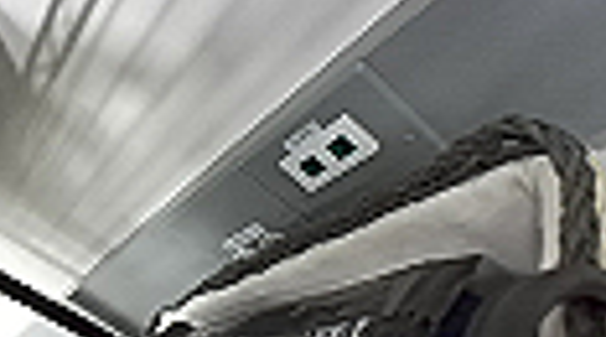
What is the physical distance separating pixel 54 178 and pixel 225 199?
0.24 meters

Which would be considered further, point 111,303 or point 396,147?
point 111,303

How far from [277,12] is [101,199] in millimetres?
310

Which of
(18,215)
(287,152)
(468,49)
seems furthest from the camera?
(18,215)

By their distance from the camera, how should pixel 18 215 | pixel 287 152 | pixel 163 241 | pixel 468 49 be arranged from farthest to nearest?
pixel 18 215 → pixel 163 241 → pixel 287 152 → pixel 468 49

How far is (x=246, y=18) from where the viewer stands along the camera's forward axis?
0.973 feet

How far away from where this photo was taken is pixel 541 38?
0.21 metres

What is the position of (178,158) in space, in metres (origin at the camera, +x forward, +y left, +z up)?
(0.406, 0.113, 0.009)

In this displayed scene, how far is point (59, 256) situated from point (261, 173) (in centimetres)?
41.4

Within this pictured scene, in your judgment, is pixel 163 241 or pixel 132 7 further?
pixel 163 241

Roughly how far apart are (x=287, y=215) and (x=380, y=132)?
11.4cm

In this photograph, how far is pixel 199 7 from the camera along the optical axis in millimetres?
301

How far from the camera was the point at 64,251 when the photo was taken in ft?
1.89

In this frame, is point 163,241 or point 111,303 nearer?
point 163,241

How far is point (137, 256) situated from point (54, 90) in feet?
0.60

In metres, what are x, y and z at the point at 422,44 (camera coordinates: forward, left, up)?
(0.226, -0.058, 0.060)

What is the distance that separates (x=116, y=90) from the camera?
1.223 ft

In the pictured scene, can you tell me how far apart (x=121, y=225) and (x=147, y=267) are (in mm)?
62

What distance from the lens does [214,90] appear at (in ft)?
1.13

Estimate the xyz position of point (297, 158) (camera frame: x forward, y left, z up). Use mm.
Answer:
(300, 4, 7)

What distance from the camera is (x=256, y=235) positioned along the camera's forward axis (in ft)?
1.24

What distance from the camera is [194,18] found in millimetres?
307

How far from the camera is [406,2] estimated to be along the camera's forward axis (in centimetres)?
22.5
